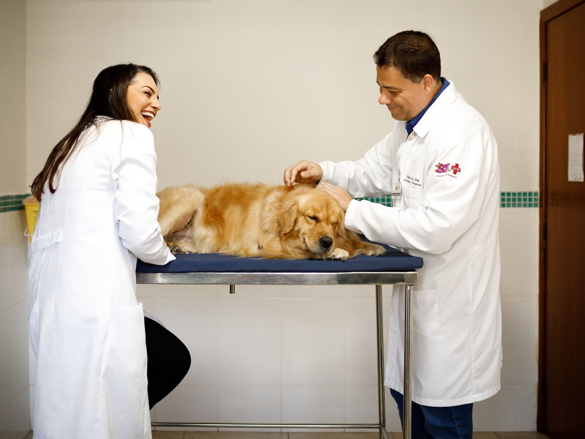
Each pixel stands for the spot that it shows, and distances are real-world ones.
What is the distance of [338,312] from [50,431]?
217cm

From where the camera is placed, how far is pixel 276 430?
3.97m

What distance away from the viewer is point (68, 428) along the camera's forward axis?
208cm

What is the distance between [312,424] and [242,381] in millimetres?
614

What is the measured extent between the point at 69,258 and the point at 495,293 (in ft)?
5.64

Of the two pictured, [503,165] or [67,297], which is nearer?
[67,297]

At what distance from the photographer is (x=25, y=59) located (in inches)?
148

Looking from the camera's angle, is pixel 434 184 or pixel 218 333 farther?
pixel 218 333

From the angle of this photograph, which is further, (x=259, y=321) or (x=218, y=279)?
(x=259, y=321)

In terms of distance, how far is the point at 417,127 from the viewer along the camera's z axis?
2503 millimetres

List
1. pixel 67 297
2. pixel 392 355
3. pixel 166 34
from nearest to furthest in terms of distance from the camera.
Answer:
1. pixel 67 297
2. pixel 392 355
3. pixel 166 34

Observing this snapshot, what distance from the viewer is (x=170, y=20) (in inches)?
148

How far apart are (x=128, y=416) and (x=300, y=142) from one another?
2173mm

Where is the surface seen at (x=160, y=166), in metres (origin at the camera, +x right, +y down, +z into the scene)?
(-0.85, -0.34, 3.83)

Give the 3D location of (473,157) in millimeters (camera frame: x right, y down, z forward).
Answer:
(711, -243, 2345)

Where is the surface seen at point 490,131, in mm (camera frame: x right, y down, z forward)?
(824, -364, 2488)

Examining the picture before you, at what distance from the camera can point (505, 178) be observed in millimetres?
3832

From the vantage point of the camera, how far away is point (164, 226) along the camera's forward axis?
2778mm

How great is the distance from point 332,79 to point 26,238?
2.22 metres

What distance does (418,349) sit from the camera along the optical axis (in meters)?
2.56

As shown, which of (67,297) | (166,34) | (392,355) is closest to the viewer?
(67,297)

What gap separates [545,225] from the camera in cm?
381

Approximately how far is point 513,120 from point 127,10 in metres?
2.56
